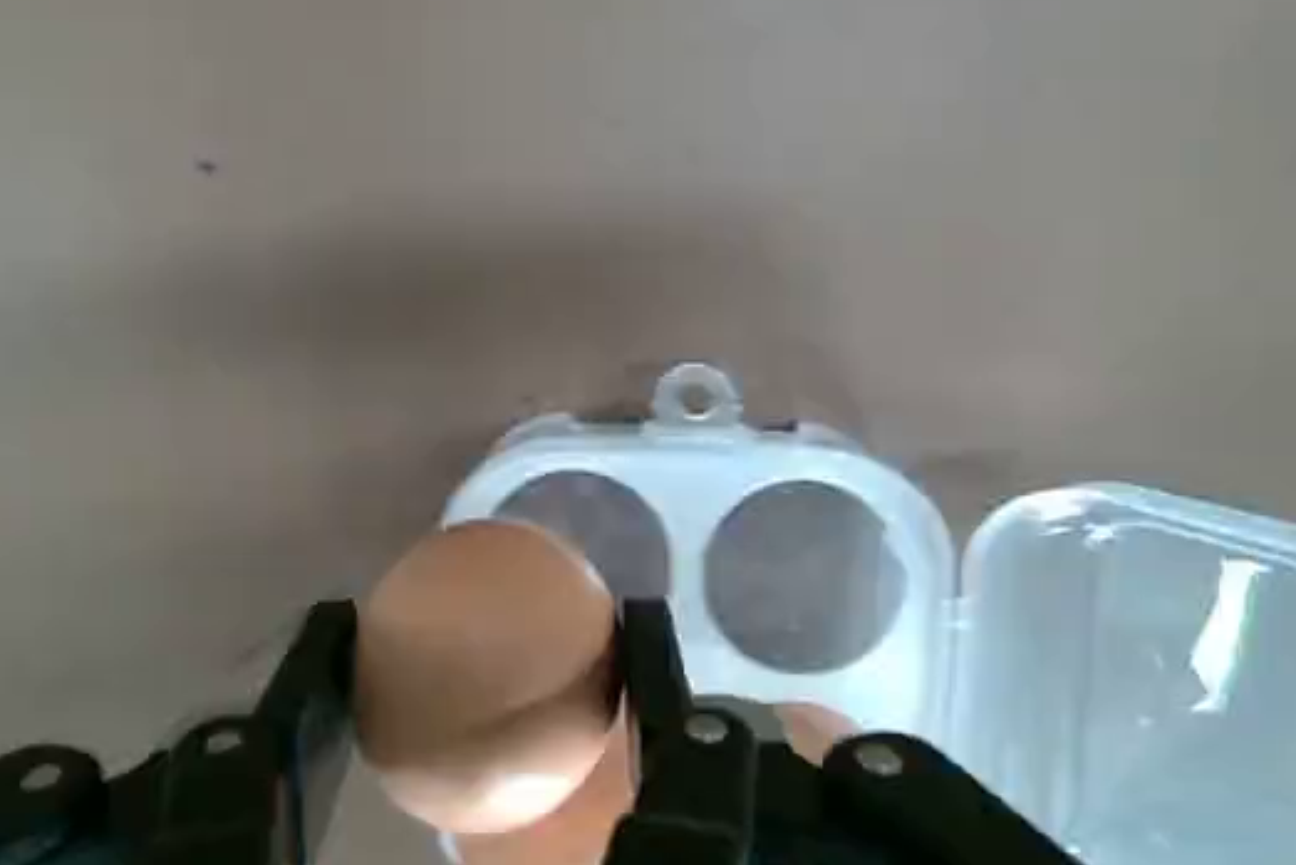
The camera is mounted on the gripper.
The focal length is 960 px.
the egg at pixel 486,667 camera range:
13.1cm.
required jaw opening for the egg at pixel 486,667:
3.6cm.
